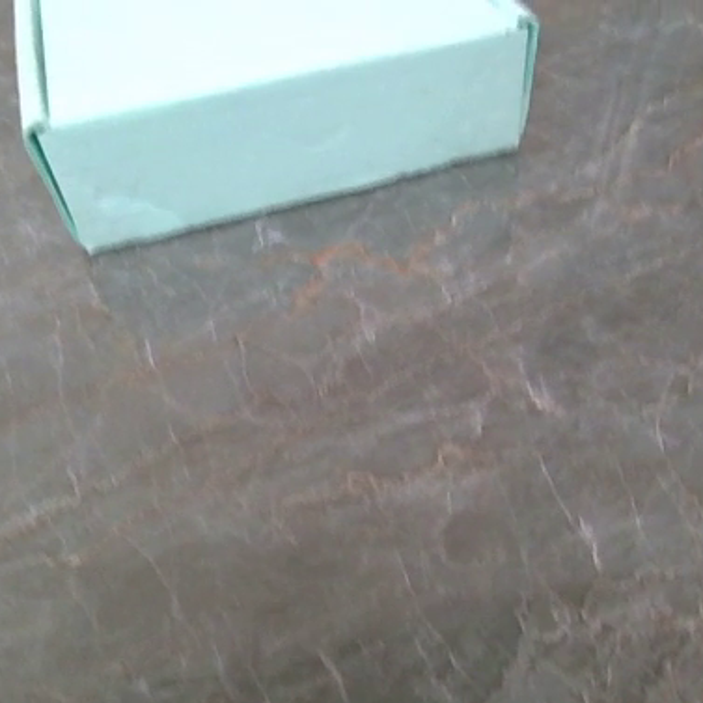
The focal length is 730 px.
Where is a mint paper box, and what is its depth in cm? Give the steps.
Location: (278, 103)
Opposite edges: (23, 126), (524, 126)
Size in pixels = 524 − 23 = 501 px
Real size ≈ 15.6 cm
Depth = focal length × real size ÷ size in pixels = 730 × 15.6 ÷ 501 = 22.7 cm
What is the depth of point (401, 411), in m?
0.186
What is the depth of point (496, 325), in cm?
20.2
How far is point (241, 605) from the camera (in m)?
0.157
